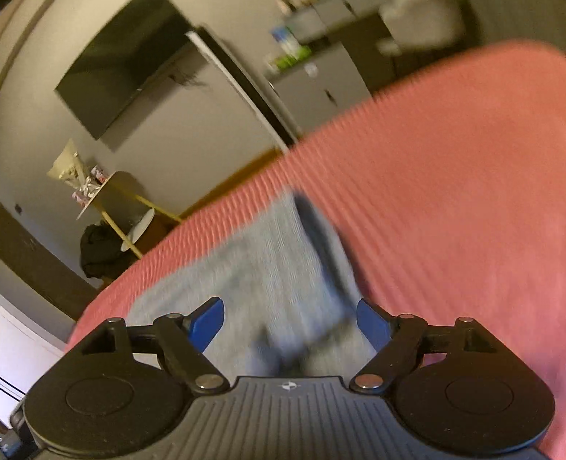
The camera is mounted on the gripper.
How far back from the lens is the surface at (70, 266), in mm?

about 2174 mm

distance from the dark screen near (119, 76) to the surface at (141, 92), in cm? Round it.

about 20 cm

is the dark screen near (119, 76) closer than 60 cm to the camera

no

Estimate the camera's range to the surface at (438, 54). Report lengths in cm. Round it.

about 94 cm

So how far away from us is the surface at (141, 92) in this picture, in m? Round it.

about 1.41 m

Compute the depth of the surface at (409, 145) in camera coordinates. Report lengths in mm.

about 308 mm

